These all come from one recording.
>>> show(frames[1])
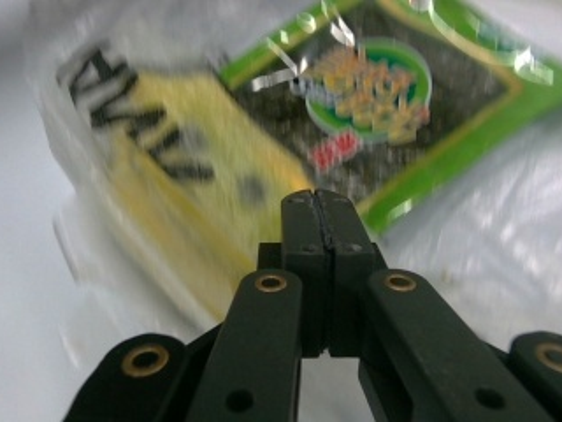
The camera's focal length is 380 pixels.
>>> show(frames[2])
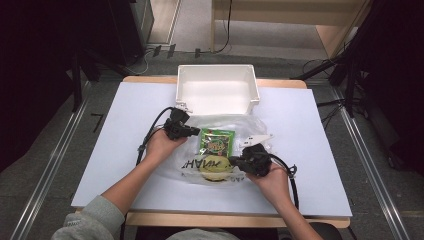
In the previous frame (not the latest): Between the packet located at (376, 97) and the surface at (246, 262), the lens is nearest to the surface at (246, 262).
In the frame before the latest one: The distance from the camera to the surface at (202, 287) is 14 cm.
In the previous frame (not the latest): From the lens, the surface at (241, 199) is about 14 cm away.
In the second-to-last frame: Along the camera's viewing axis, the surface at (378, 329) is 7 cm out.
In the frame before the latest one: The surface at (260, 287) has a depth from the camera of 7 cm.
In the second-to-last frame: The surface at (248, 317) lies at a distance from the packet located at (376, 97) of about 12 cm.
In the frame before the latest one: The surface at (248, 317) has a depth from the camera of 6 cm.
